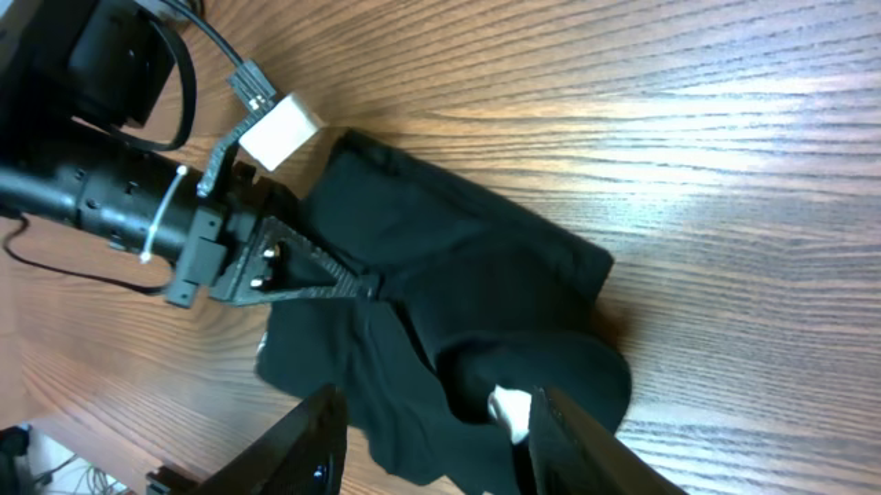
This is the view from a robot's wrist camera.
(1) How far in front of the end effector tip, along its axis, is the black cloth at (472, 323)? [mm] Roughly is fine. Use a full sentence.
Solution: For the fingertips to be even with the black cloth, the arm must advance 152 mm.
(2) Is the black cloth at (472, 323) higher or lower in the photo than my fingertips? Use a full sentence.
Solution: The black cloth at (472, 323) is higher in the photo.
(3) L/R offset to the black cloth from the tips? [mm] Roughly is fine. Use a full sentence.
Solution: To line the gripper up with the black cloth, it needs to move 21 mm to the right.
